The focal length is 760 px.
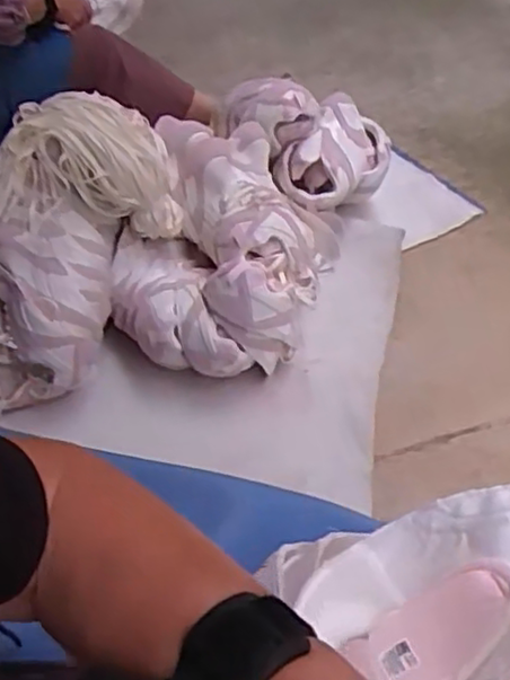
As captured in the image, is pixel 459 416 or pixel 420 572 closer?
pixel 420 572

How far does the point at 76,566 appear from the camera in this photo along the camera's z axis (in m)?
0.30

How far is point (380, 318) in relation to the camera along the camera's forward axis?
130.1 centimetres

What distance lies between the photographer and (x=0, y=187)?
1.10 m

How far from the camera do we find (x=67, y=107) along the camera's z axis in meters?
1.13

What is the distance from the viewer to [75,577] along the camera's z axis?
304 millimetres

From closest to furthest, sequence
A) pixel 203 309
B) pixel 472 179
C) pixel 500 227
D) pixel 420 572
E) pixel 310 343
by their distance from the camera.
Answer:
pixel 420 572 → pixel 203 309 → pixel 310 343 → pixel 500 227 → pixel 472 179

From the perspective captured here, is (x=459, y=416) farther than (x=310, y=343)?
No

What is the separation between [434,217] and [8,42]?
0.87 meters

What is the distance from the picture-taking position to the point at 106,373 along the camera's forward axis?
4.239ft

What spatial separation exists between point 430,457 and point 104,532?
83.4 cm

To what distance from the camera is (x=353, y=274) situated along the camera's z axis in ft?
4.51

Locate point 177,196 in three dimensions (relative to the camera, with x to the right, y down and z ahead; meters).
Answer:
(-0.126, -0.233, 1.230)

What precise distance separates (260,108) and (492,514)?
3.129ft

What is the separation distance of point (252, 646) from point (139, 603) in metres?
0.05

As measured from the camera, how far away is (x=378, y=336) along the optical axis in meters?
1.27

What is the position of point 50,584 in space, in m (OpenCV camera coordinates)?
(-0.086, 0.103, 0.313)

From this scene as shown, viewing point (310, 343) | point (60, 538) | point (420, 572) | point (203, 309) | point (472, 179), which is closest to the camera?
point (60, 538)

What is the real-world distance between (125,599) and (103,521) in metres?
0.04

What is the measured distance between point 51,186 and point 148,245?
7.69 inches

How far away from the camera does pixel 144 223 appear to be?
47.20 inches

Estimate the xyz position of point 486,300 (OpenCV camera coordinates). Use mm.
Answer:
(401, -68, 1331)

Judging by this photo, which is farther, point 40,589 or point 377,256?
point 377,256
